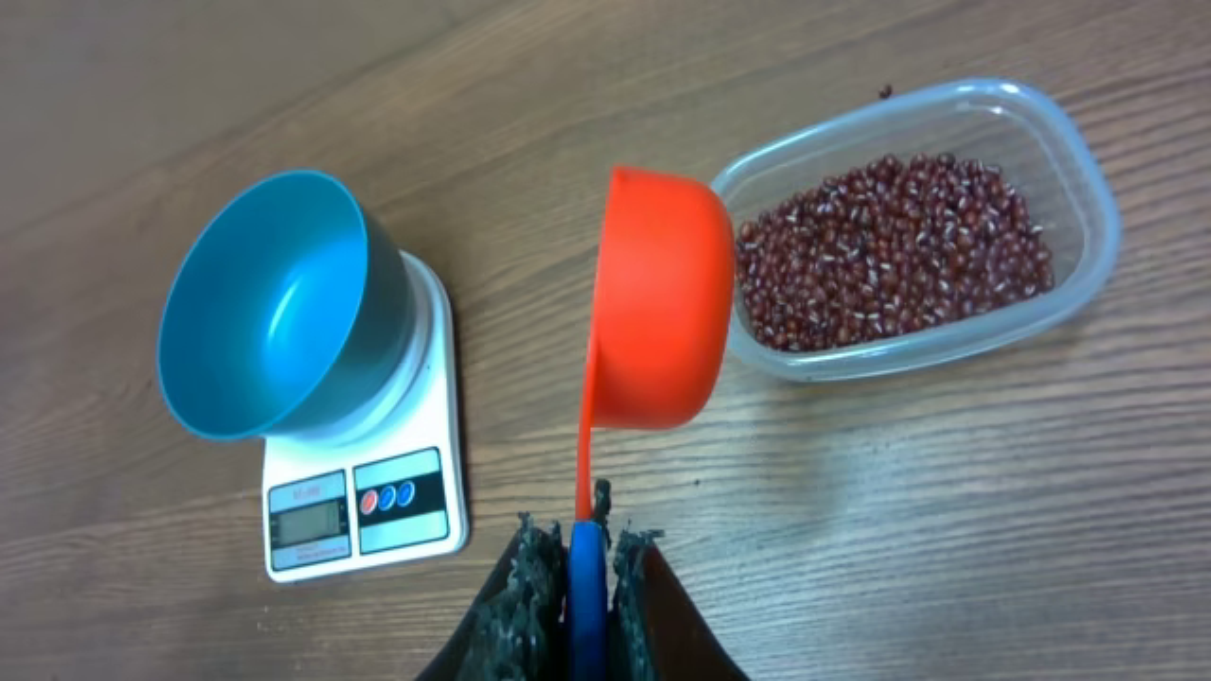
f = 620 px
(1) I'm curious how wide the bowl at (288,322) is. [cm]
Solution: 17 centimeters
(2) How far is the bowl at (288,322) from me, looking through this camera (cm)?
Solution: 43 centimeters
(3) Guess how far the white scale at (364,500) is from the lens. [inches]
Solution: 15 inches
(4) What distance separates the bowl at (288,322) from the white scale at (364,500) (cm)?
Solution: 14 centimeters
